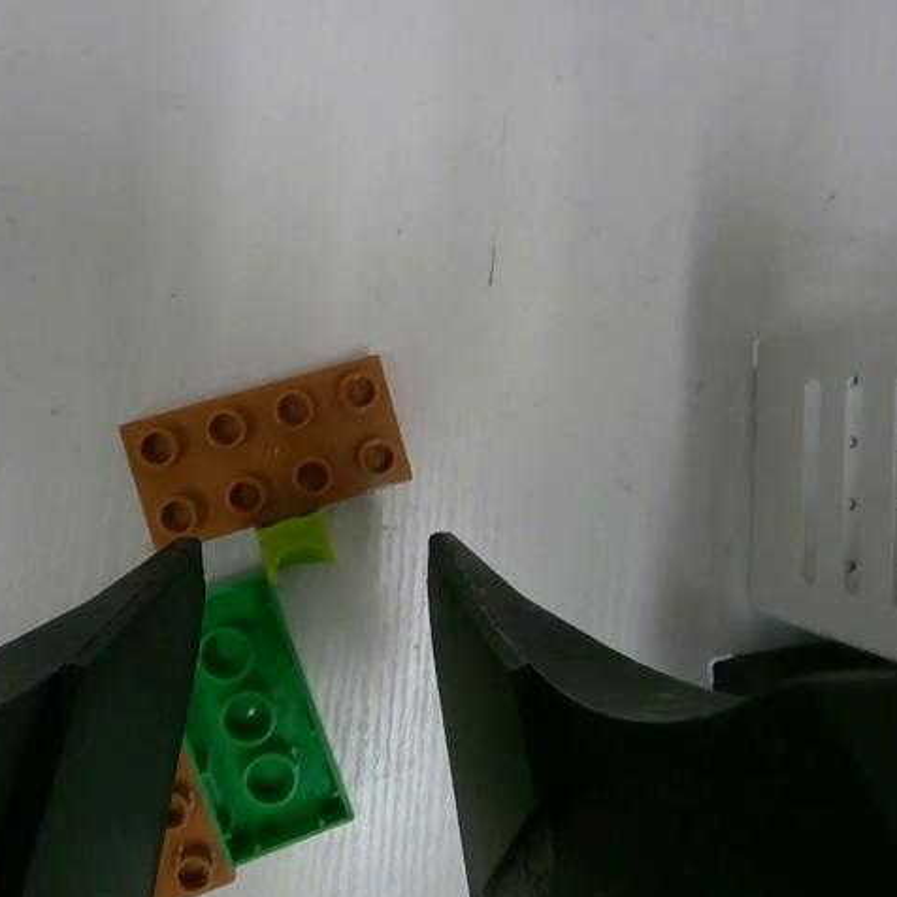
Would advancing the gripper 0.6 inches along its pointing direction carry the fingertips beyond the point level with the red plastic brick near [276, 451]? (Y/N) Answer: N
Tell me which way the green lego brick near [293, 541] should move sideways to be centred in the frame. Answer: right
